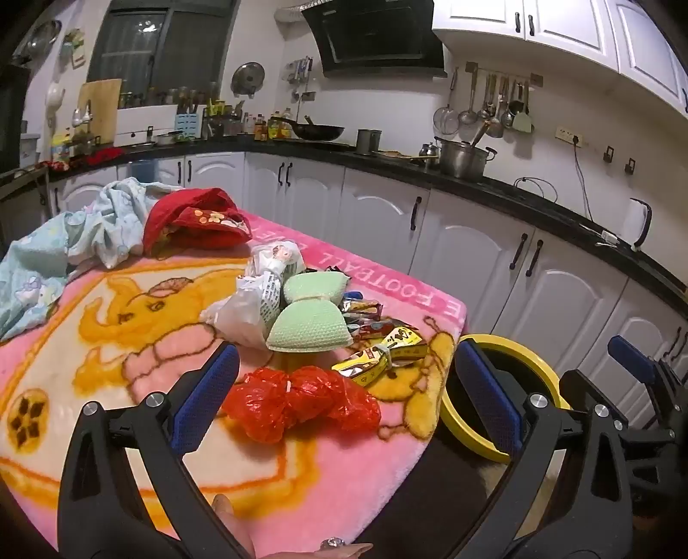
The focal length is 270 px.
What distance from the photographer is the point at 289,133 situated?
1.699 m

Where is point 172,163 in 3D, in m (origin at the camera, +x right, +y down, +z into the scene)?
(-0.950, -0.609, 1.149)

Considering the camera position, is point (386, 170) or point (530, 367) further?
point (386, 170)

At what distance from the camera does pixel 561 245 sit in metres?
0.611

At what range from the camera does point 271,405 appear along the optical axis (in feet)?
0.586

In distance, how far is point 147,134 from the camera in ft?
4.245

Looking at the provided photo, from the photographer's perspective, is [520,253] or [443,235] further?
[443,235]

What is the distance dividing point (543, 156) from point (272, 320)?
1390 millimetres

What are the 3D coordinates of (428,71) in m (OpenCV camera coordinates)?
(0.466, -1.113, 1.091)

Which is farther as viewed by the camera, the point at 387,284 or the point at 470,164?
the point at 470,164

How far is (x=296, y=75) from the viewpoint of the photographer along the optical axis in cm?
171.8

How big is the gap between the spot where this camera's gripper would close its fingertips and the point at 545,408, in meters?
0.098

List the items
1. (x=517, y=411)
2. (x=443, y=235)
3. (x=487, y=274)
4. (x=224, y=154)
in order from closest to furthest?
(x=517, y=411), (x=487, y=274), (x=443, y=235), (x=224, y=154)

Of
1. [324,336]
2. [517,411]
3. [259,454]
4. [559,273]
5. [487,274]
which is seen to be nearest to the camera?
[517,411]

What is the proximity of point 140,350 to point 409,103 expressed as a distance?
1.639 m

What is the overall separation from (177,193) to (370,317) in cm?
44.1

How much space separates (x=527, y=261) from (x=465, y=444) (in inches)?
26.57

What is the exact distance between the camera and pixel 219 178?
1424 mm

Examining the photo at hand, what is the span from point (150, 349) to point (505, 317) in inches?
38.46

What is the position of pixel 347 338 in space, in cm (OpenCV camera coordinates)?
(0.4, 6.4, 25.7)

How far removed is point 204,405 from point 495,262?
901 mm

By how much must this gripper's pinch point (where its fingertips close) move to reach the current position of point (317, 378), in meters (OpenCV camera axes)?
(-0.021, 0.052, 0.074)

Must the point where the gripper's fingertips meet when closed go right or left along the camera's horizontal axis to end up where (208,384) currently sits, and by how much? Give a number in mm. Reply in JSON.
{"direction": "left", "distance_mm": 48}

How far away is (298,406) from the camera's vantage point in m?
0.187

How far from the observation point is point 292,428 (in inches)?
8.19

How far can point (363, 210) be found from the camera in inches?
42.30

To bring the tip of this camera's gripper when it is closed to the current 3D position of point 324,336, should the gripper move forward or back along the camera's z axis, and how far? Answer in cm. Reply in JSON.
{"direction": "forward", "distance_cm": 12.2}
